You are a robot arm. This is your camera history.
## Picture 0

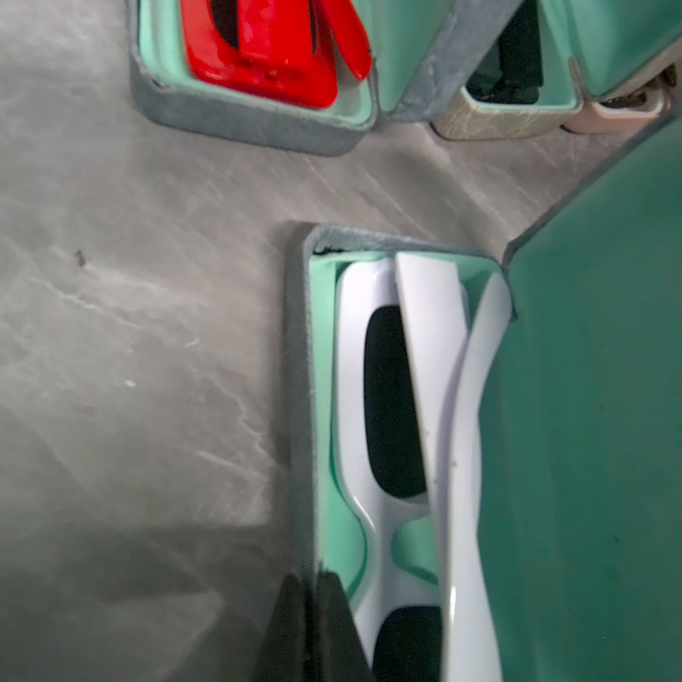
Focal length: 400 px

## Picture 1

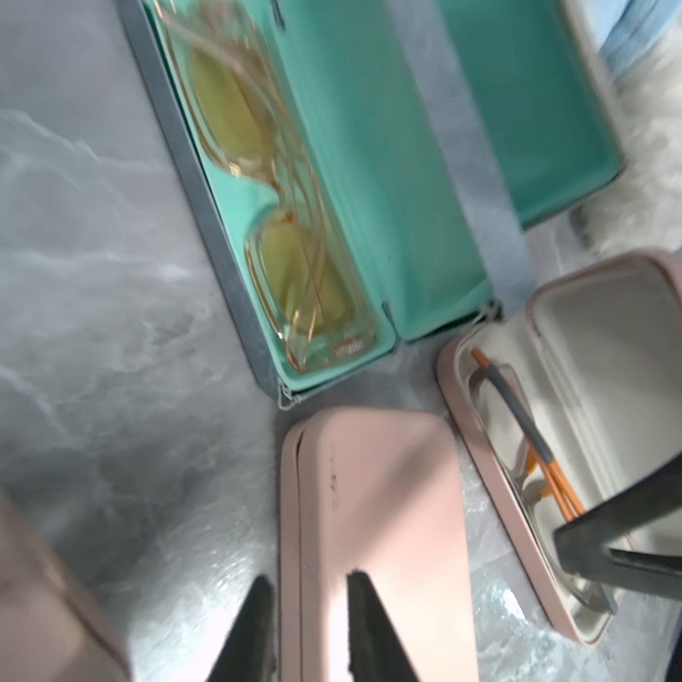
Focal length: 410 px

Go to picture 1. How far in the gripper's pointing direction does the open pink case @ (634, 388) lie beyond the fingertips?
The remaining forward travel before the fingers are even with the open pink case @ (634, 388) is 11 cm.
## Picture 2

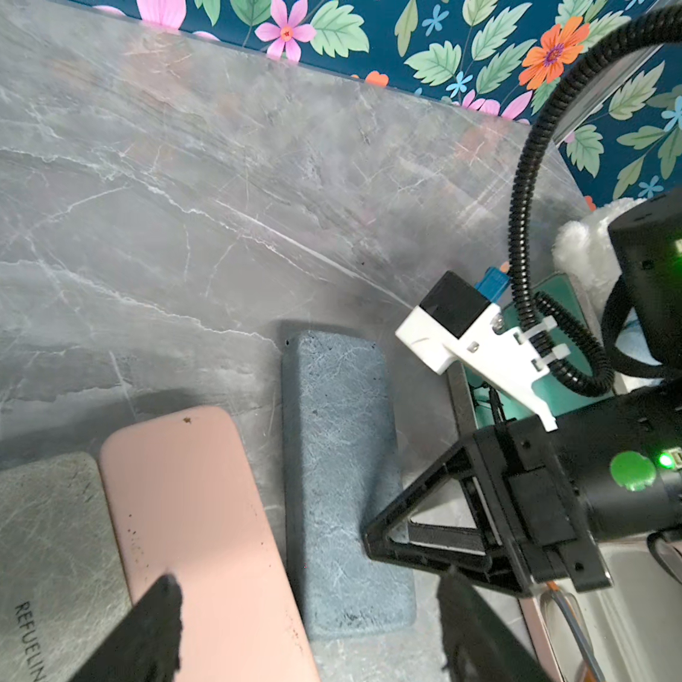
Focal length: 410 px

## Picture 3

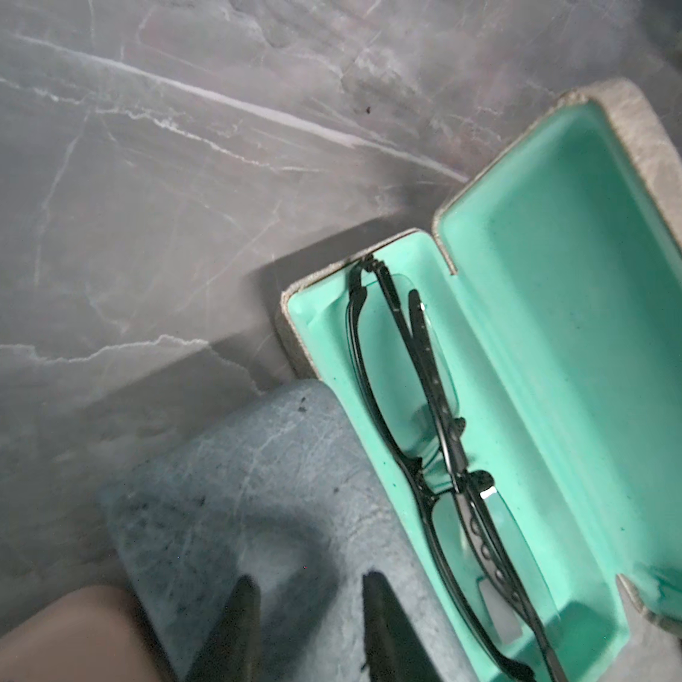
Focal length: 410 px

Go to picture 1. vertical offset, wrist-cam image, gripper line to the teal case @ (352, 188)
To bring the jaws onto the teal case @ (352, 188) vertically in the wrist view, the gripper should travel 7 cm up.
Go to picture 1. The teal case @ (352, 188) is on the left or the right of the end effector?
To bring the tool in line with the teal case @ (352, 188), nudge it right.
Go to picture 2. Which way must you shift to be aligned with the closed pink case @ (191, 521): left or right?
The side of the gripper that the closed pink case @ (191, 521) is on is the left.
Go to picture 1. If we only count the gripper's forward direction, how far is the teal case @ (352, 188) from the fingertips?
The approach depth from the fingertips to the teal case @ (352, 188) is about 12 cm.
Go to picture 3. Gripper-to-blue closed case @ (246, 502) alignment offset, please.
Getting the TCP in line with the blue closed case @ (246, 502) takes 2 cm to the left and 1 cm up.
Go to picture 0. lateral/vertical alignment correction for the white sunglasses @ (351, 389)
Aligning the claw with the white sunglasses @ (351, 389) in the gripper's frame takes 1 cm to the right and 4 cm up.
